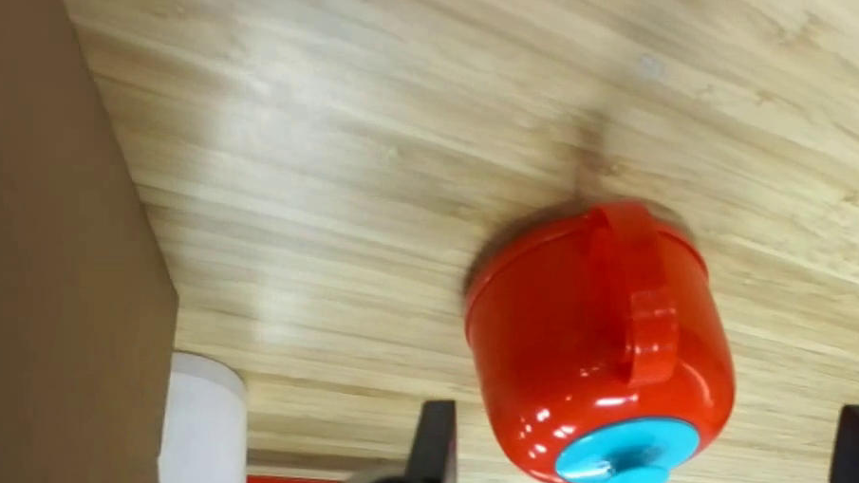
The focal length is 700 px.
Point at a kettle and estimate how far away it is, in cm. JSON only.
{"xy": [600, 341], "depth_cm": 24.7}
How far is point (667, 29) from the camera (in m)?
0.221
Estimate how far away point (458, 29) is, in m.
0.210
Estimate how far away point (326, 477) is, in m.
0.435
